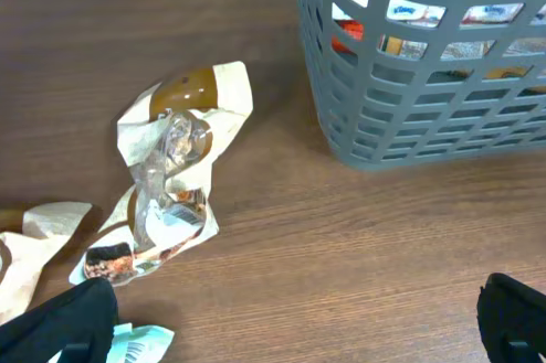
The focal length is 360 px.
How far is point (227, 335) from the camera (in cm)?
28.8
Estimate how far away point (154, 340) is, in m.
0.26
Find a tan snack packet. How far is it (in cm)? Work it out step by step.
Pixel: (184, 119)
Edges: (136, 276), (201, 69)
Size in pixels = sqrt((201 - 136)**2 + (276 - 69)**2) = 217 px
Real size ~ 19.5 cm
Depth = focal length * real size / size in pixels = 360 * 19.5 / 217 = 32.4 cm
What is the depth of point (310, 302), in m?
0.30
